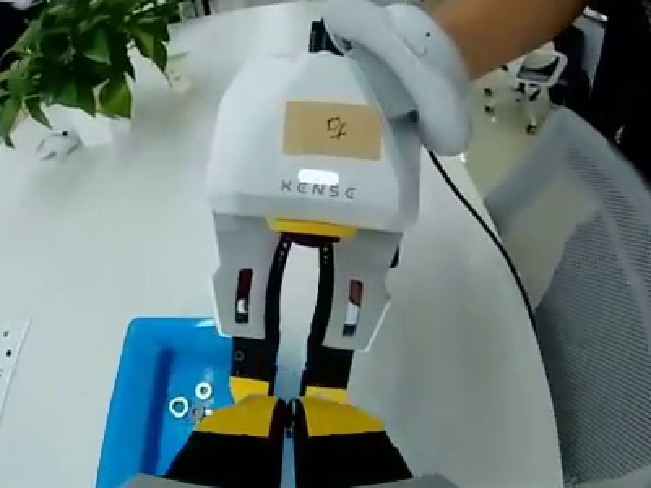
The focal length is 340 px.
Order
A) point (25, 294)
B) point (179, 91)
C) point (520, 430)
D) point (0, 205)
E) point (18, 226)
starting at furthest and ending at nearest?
1. point (179, 91)
2. point (0, 205)
3. point (18, 226)
4. point (25, 294)
5. point (520, 430)

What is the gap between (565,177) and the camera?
12.25 inches

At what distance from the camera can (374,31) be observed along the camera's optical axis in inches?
3.28

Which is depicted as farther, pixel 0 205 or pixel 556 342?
pixel 0 205

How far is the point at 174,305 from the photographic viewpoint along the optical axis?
0.32 meters

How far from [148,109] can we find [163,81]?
0.16 meters

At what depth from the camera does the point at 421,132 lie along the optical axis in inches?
3.90

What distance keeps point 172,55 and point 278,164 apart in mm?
724

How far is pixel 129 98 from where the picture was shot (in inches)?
17.94

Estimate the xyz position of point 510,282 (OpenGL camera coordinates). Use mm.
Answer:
(199, -41, -328)

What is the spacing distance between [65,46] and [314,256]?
493mm

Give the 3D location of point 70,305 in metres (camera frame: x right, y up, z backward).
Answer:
(-0.297, -0.074, -0.317)

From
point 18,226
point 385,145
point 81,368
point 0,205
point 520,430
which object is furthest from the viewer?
point 0,205

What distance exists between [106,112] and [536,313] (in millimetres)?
680

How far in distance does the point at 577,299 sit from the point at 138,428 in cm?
42.8

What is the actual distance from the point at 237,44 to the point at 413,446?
3.505 ft

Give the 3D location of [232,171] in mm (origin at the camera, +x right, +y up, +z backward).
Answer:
(-24, 19, -87)

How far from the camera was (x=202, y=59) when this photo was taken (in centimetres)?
83.0

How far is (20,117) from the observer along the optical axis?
2.608 ft

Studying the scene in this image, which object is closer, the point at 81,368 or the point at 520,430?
the point at 520,430

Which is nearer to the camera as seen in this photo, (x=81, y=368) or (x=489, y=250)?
(x=81, y=368)

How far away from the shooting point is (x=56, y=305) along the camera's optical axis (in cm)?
31.6

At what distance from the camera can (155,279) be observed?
1.124ft
